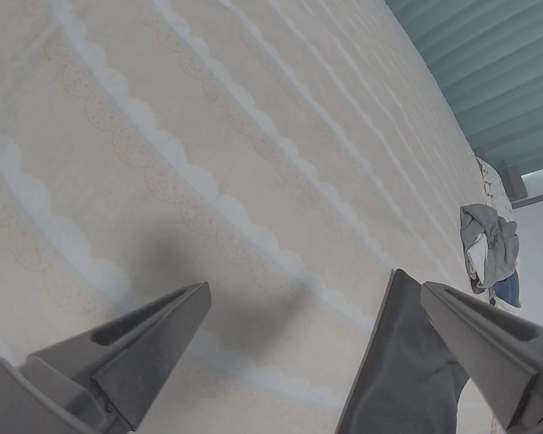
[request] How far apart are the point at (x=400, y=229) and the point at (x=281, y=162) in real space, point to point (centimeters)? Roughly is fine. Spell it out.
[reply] twenty centimetres
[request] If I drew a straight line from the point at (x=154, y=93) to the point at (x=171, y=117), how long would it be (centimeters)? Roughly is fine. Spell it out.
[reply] two centimetres
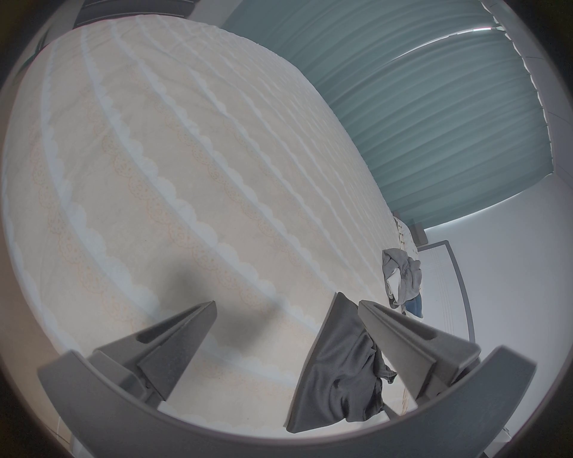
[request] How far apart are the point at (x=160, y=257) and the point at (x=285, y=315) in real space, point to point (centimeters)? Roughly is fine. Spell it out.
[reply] fourteen centimetres
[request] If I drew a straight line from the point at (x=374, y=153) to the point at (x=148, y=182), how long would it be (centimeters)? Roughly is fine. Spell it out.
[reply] one hundred sixty-six centimetres
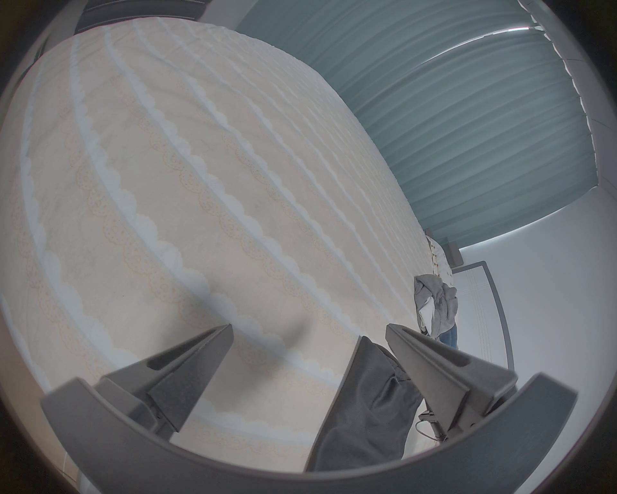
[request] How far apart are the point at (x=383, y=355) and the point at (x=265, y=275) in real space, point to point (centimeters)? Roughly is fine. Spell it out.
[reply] twenty-three centimetres
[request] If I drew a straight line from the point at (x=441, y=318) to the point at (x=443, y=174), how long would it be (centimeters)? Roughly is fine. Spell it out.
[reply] one hundred thirty-two centimetres
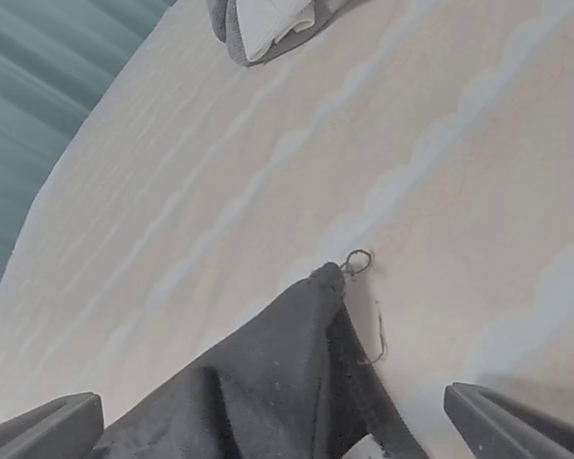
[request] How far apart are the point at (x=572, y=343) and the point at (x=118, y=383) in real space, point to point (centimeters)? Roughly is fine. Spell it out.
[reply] twenty-six centimetres
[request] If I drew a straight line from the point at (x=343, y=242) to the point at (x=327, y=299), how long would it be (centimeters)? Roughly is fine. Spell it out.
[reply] three centimetres
